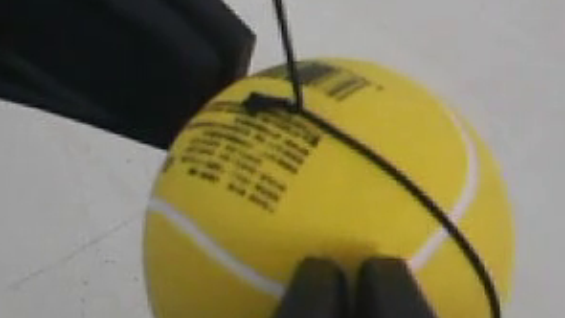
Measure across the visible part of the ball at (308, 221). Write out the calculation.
Physical size ~ 4.9 cm
Edge pixels: (143, 242), (508, 197)
Apparent size = sqrt((508 - 143)**2 + (242 - 197)**2) = 368 px
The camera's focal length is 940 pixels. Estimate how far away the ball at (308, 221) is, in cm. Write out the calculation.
Distance from the camera = focal length * physical size / apparent size = 940 * 4.9 / 368 = 12.5 cm
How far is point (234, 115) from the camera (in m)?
0.126
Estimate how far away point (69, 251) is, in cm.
31.2
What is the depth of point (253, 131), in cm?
12.4
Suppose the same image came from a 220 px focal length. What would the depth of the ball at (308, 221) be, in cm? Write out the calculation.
Distance from the camera = focal length * physical size / apparent size = 220 * 4.9 / 368 = 2.9 cm
